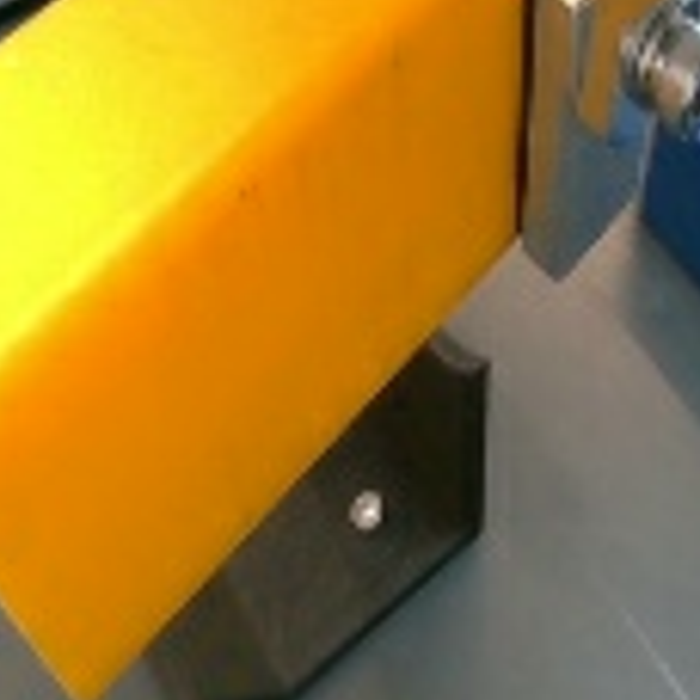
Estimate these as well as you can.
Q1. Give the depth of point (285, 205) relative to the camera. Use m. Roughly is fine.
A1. Roughly 0.12 m

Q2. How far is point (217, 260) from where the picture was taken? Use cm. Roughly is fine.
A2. Roughly 12 cm

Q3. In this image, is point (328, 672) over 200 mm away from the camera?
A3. Yes

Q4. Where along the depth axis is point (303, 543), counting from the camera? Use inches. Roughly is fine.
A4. Roughly 13 in

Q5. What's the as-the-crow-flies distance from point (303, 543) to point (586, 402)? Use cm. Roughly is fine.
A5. Roughly 11 cm

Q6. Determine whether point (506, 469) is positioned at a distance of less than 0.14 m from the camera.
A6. No

